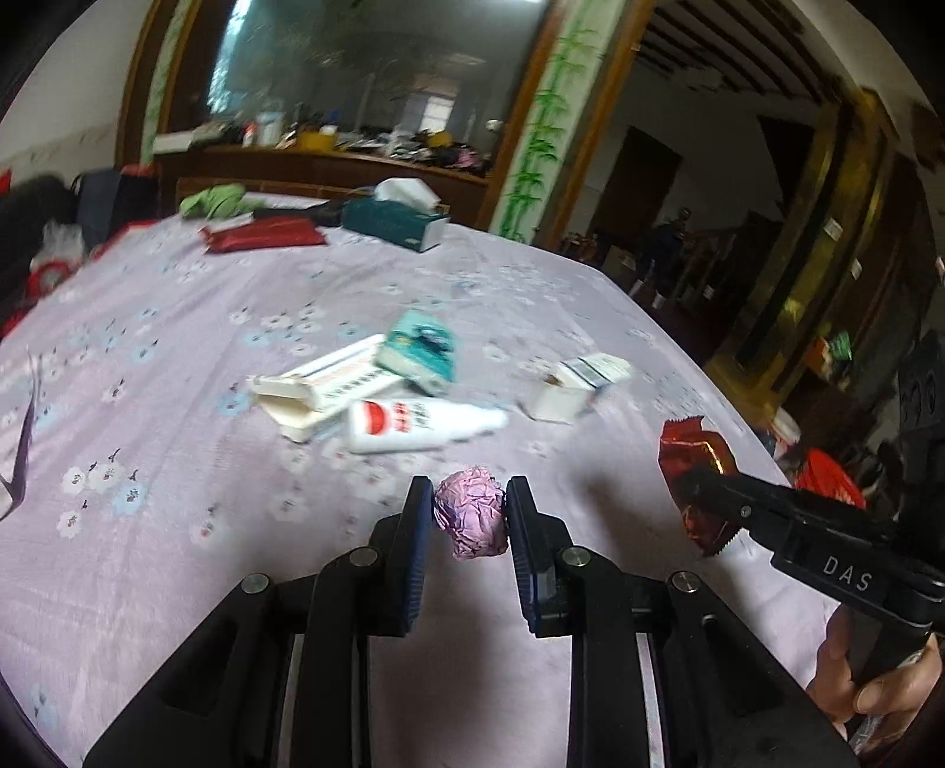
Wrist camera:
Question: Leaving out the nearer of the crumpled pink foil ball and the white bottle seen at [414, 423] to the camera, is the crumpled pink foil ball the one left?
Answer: no

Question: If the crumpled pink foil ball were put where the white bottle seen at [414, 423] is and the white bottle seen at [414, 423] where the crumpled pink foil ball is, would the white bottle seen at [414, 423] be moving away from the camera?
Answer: no

